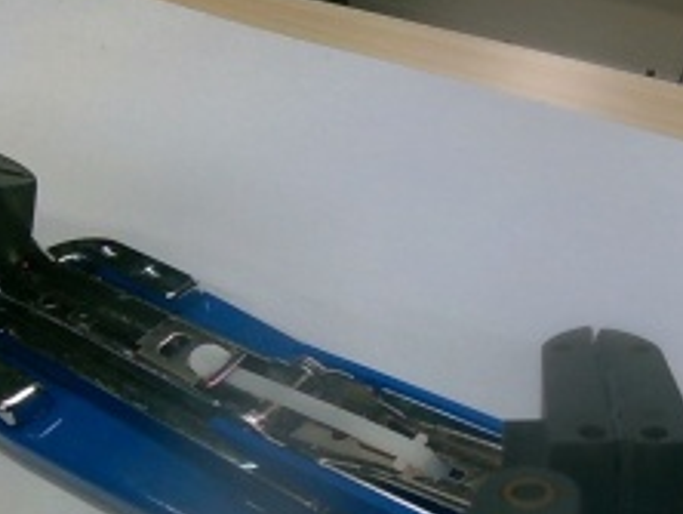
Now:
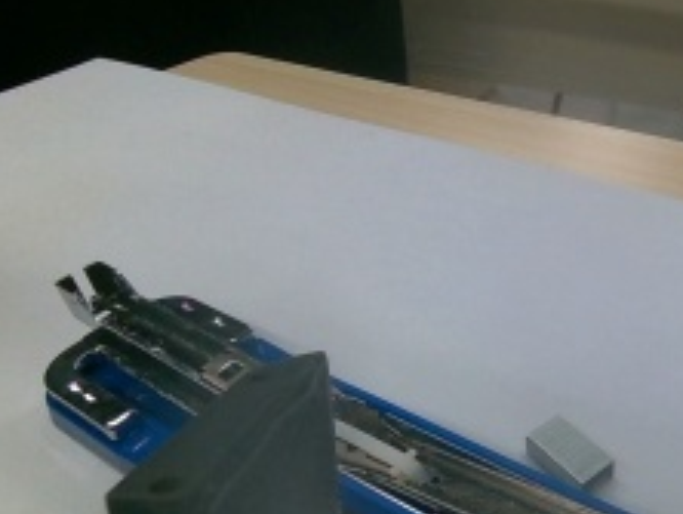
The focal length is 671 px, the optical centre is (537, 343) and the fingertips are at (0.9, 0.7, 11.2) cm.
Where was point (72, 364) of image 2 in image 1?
out of view
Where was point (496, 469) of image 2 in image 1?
[536, 453]
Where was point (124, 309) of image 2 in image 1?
[35, 275]
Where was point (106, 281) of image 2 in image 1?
[0, 235]
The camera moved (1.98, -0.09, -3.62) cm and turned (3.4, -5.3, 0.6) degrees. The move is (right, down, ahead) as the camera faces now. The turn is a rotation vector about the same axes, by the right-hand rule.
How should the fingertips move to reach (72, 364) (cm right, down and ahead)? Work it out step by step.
Match in image 1: out of view, so can't triangulate
Estimated depth ~ 20.9 cm
Right of the camera ~ -14.7 cm
Down from the camera ~ 0.7 cm
Offset = (right, down, depth) - fingertips = (-14.7, 0.7, 20.9) - (0.9, 0.7, 11.2) = (-15.6, 0.0, 9.7) cm
If I closed now, would that point be between the fingertips? no
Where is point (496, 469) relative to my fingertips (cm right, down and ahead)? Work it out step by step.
Match in image 1: (536, 453)
Lens distortion: small
Without the rotation = (536, 453) rotated by (-3.4, 5.3, -0.6) degrees = (600, 495)
Disparity in x = 600 - 496 = 104 px
Pixels from centre = 600 - 537 = 63 px
Depth = (focal length * move right - pixels from centre * move ahead) / disparity = (671 * 1.98 - 63 * (-3.62)) / 104 = (1328.58 - (-228.06)) / 104 = 1556.64 / 104 = 15.0 cm
Right of the camera = (x - centre x) * depth / focal length = (496 - 537) * 15.0 / 671 = -0.9 cm
Down from the camera = (y - centre y) * depth / focal length = (469 - 343) * 15.0 / 671 = 2.8 cm
Offset = (right, down, depth) - fingertips = (-0.9, 2.8, 15.0) - (0.9, 0.7, 11.2) = (-1.8, 2.1, 3.8) cm
If I closed now, would that point be between the fingertips? no
